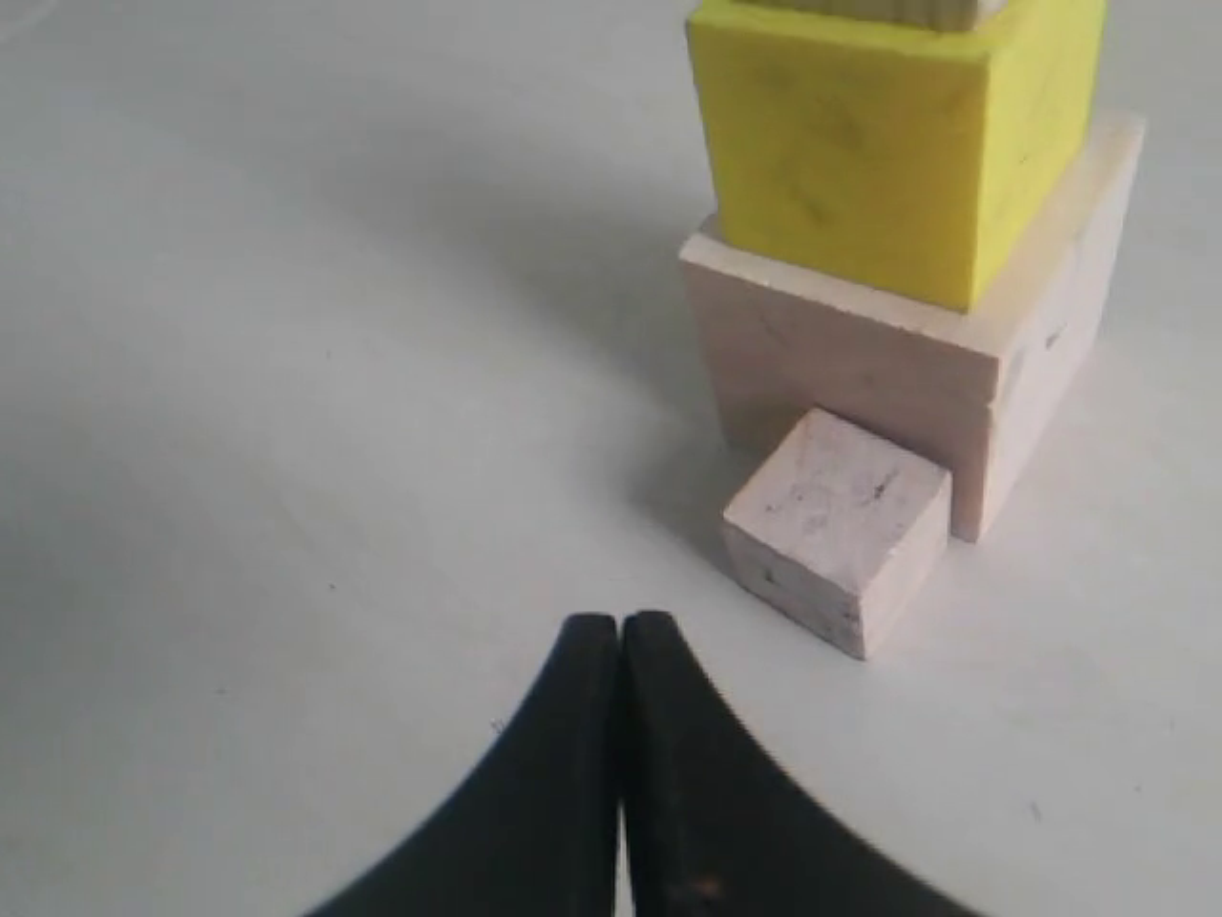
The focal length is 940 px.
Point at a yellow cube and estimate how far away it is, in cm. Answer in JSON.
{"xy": [884, 153], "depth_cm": 17.9}
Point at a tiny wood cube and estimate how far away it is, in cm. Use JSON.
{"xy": [837, 530], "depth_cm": 22.0}
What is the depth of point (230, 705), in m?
0.282
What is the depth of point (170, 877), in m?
0.255
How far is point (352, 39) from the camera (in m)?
0.517
